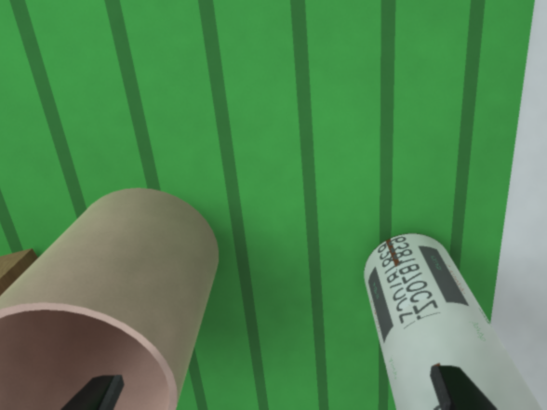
the mug at <109, 277> horizontal side vs hand: left
the can at <435, 326> horizontal side vs hand: right
point <163, 205> horizontal side vs hand: left
point <351, 383> horizontal side vs hand: right
gap fingertips point <284, 380> (cm): 17.4
